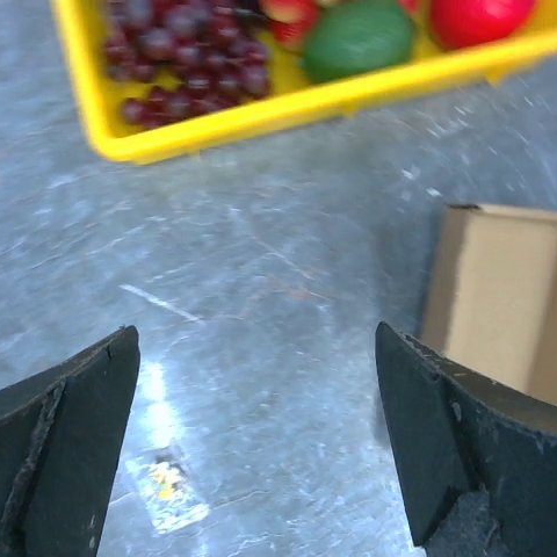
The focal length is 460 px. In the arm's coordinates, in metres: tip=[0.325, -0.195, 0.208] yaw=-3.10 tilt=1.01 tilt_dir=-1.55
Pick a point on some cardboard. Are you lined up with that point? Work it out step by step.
Cardboard: pixel (527, 304)
Going straight down, the gripper lands at: (246, 342)
Error right in the image ~ 0.208 m
Error up in the image ~ 0.027 m
Image right, in the arm's axes = (cos(yaw), sin(yaw)) = (cos(-3.10), sin(-3.10)) = (-0.999, -0.042)
Image up, in the arm's axes = (-sin(yaw), cos(yaw)) = (0.042, -0.999)
Move = error right * image right + error up * image up = 0.208 * (-0.999, -0.042) + 0.027 * (0.042, -0.999) = (-0.207, -0.036) m
Goal = tip + move = (0.325, -0.195) + (-0.207, -0.036) = (0.118, -0.231) m
Length of the move = sqrt((-0.207)**2 + (-0.036)**2) = 0.210 m
Lined up (within 0.02 m)? 0.210 >= 0.02, so no
